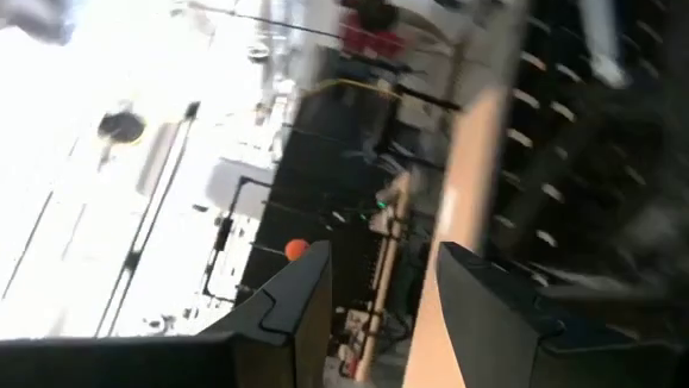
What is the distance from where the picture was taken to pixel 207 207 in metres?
3.200

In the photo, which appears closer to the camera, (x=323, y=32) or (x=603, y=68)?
(x=603, y=68)

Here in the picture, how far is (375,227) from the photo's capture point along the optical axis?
2.745 meters

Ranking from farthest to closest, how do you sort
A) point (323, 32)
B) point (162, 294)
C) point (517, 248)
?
point (323, 32), point (162, 294), point (517, 248)

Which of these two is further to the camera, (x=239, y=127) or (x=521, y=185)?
(x=239, y=127)

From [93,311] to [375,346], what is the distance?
2244mm

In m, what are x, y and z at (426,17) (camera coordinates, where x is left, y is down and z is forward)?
(-0.690, -1.480, 3.183)

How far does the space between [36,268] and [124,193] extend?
2.677 ft

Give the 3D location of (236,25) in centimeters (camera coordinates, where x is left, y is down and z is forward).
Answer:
(99.3, -155.2, 357.6)

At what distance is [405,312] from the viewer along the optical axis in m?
2.564

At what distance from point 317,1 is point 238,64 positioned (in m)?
0.949

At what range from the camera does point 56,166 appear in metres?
3.146

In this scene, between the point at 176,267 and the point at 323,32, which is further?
the point at 323,32

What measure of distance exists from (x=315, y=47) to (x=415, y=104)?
1093 mm

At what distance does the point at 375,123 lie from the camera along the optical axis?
10.429 feet

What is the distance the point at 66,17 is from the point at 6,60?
475 mm

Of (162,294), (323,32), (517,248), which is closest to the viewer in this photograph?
(517,248)

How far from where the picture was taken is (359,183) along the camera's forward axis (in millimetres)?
3063

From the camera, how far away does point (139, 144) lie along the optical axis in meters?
3.330

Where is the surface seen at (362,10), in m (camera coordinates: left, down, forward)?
(-0.140, -1.414, 2.945)

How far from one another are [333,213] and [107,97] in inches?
83.71

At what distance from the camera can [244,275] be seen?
298.0 centimetres

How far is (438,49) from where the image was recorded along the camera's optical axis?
3169 millimetres
